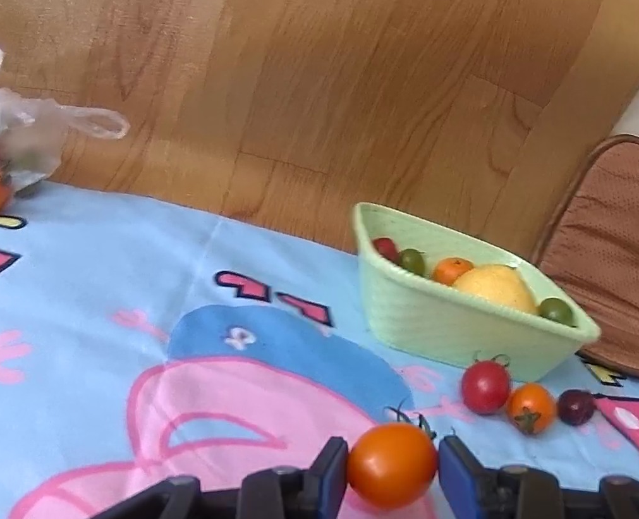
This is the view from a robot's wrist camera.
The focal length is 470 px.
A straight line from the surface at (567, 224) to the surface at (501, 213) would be 78 mm long.
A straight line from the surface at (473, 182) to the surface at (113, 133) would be 357 mm long.
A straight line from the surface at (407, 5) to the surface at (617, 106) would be 244 mm long.
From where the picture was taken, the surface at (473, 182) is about 467 mm away.
